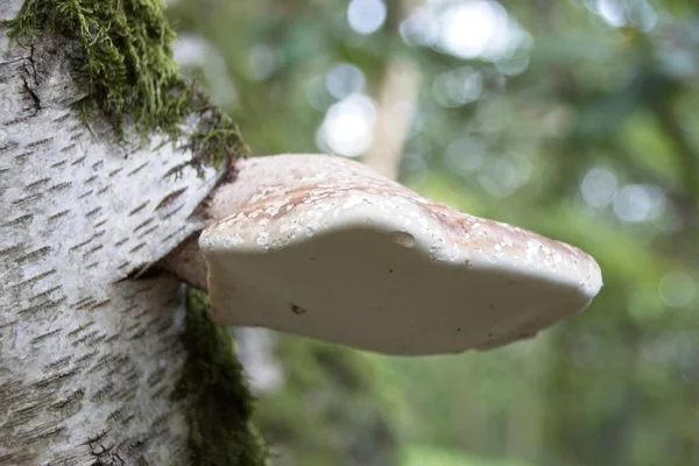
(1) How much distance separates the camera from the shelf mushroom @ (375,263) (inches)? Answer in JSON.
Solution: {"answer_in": 12.9}
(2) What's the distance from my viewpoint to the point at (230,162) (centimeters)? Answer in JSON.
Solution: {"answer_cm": 42.9}
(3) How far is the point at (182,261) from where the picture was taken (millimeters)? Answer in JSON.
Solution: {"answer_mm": 398}
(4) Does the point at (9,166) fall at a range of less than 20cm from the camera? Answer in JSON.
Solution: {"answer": false}
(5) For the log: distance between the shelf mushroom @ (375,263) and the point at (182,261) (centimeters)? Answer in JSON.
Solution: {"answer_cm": 10.4}
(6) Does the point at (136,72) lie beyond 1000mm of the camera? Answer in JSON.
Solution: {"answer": false}
